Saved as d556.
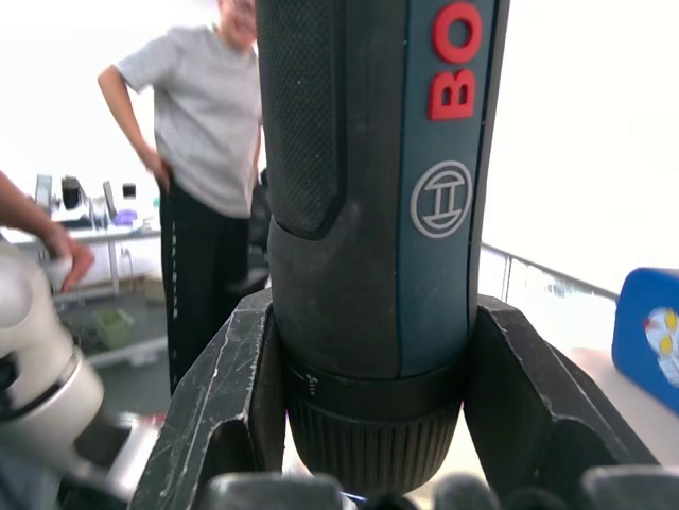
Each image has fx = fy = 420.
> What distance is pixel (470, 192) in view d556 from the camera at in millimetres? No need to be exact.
62 mm.
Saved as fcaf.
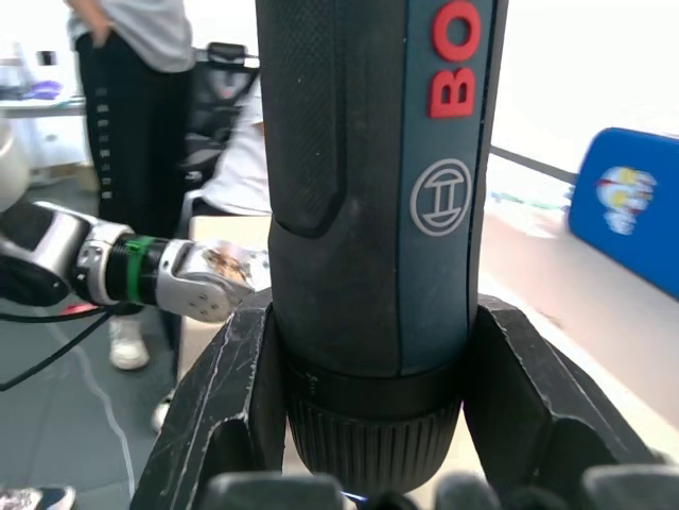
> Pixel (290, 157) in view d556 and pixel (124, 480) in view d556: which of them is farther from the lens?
Pixel (124, 480) in view d556.
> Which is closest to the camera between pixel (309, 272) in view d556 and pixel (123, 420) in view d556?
Pixel (309, 272) in view d556.
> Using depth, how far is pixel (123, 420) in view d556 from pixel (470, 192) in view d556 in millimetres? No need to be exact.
356 mm.
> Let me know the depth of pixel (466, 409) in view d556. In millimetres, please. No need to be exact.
83 mm.
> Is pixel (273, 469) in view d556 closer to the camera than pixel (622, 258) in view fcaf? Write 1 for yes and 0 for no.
1
